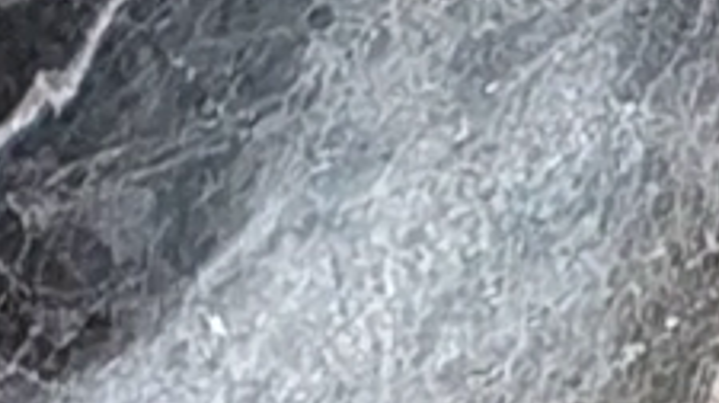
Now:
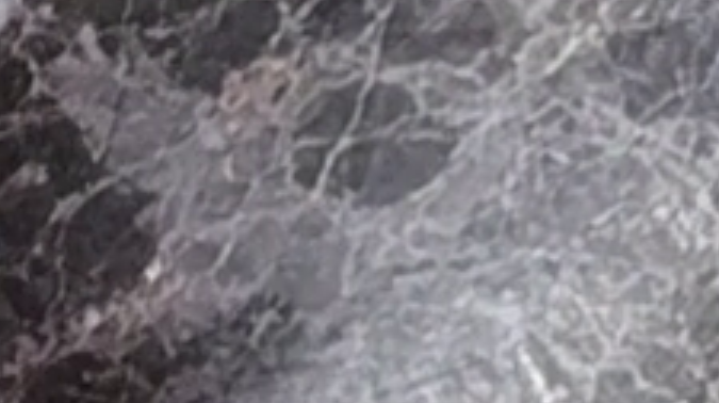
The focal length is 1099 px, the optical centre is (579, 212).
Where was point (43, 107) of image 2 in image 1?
out of view
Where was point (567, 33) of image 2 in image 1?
out of view
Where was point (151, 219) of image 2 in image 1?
out of view
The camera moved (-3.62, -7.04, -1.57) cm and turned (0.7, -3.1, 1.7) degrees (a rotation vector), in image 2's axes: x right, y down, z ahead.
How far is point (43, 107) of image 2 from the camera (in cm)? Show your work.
Match in image 1: out of view, so can't triangulate
Depth by eye ≈ 10.6 cm
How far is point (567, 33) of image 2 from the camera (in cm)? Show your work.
Match in image 1: out of view, so can't triangulate
Depth by eye ≈ 13.8 cm
